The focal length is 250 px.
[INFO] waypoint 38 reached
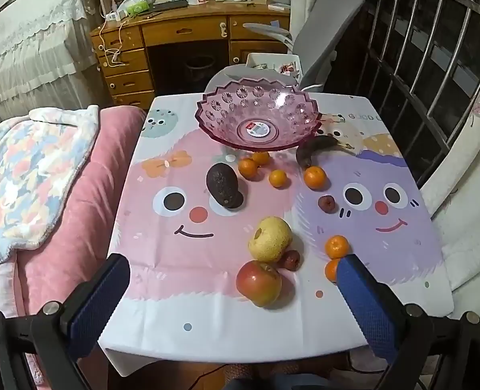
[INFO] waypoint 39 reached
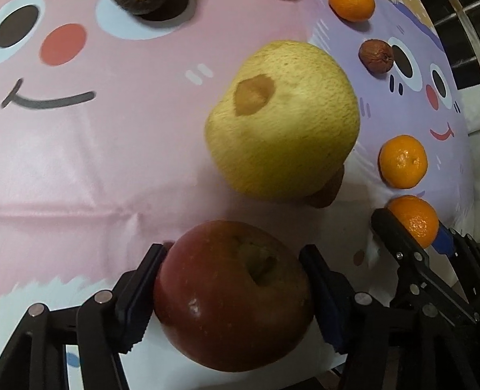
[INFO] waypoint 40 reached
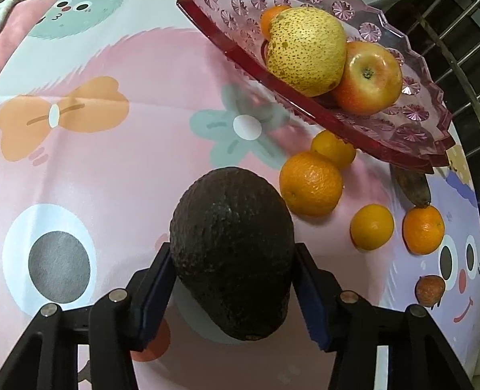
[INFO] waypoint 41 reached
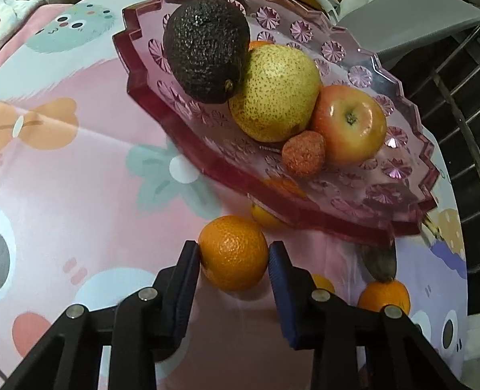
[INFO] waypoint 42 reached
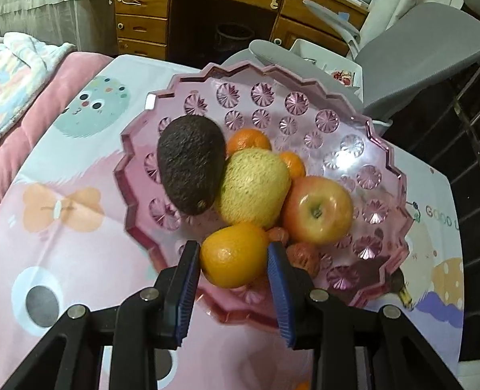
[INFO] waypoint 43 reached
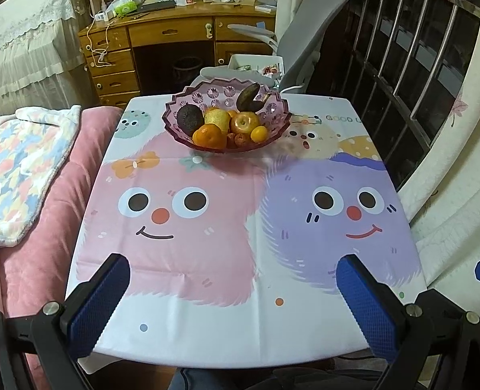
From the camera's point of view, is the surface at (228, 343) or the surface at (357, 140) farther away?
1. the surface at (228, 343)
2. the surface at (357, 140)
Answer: 2. the surface at (357, 140)
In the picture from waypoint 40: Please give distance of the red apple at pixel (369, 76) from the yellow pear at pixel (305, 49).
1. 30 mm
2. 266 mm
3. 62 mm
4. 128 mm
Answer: 3. 62 mm
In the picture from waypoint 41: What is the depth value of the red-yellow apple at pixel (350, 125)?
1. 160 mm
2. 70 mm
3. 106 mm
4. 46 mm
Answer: 1. 160 mm
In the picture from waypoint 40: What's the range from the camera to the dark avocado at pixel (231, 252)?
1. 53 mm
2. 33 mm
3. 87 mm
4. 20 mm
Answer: 3. 87 mm
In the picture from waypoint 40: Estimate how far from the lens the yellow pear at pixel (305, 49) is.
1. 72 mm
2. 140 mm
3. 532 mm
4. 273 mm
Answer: 2. 140 mm
